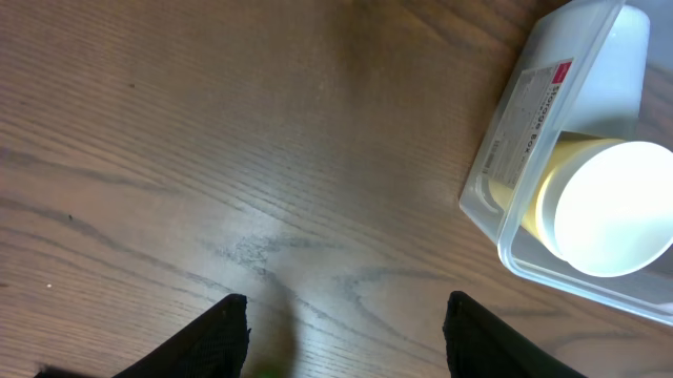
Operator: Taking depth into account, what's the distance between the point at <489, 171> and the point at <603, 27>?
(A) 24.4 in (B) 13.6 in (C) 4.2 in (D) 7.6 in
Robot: (C) 4.2 in
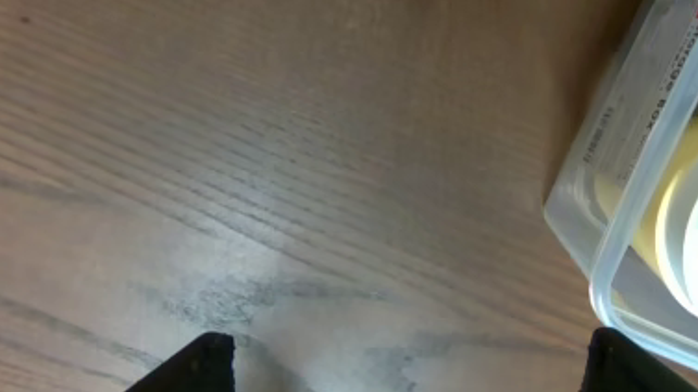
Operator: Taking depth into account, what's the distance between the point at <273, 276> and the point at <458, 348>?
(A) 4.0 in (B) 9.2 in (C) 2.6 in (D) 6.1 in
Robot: (A) 4.0 in
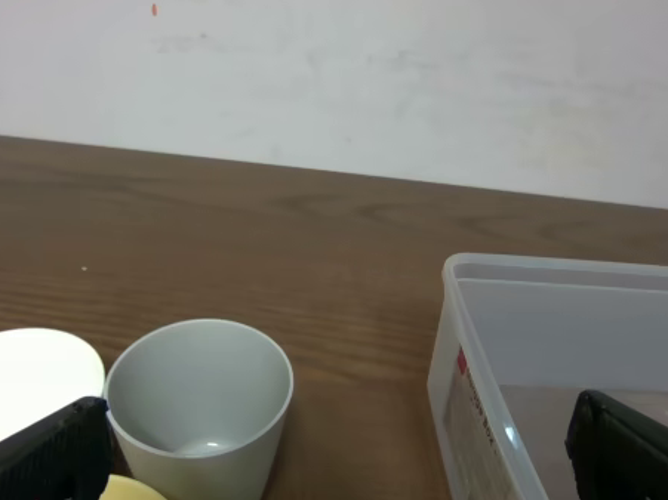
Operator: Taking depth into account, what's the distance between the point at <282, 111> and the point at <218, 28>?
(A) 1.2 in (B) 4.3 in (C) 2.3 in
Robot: (B) 4.3 in
